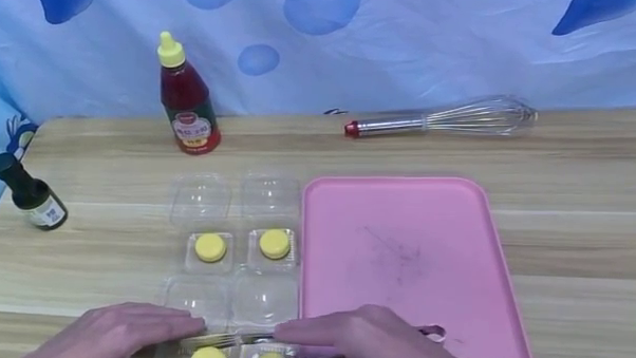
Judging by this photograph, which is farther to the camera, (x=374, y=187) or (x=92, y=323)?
(x=374, y=187)

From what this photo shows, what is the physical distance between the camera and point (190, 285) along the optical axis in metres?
0.57

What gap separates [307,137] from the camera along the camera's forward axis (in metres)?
0.73

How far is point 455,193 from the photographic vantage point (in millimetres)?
644

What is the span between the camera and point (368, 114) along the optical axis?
0.76 meters

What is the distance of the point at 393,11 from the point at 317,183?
253 millimetres

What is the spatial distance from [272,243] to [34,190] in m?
0.31

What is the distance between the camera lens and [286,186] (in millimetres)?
655

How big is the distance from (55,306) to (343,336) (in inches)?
14.29

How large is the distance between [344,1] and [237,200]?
0.30 meters

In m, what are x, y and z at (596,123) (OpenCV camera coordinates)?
(0.365, -0.085, 0.727)

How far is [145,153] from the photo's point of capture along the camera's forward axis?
0.71m

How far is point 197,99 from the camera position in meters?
0.62

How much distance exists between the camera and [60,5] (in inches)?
22.00

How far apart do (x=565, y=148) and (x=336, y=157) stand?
11.45 inches

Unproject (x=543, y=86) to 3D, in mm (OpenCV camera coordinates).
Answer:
(279, -132, 670)

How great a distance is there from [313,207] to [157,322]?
0.25m

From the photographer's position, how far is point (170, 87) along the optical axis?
1.973 feet

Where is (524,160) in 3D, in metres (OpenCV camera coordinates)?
(0.263, -0.029, 0.695)
